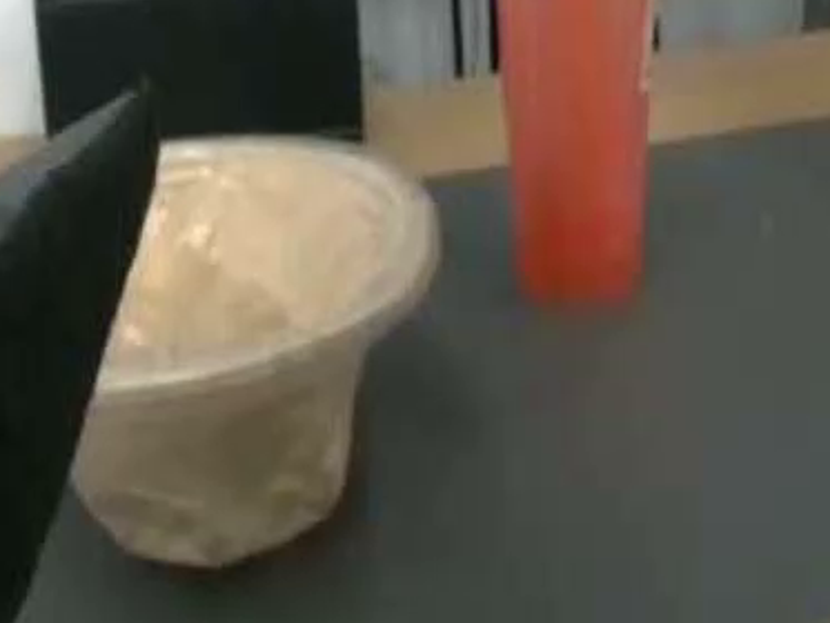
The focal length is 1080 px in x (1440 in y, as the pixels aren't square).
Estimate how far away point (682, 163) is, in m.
0.64
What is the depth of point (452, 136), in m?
0.72
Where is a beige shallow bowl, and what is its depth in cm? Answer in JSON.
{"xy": [285, 248], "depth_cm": 40.8}
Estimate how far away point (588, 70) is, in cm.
44.4
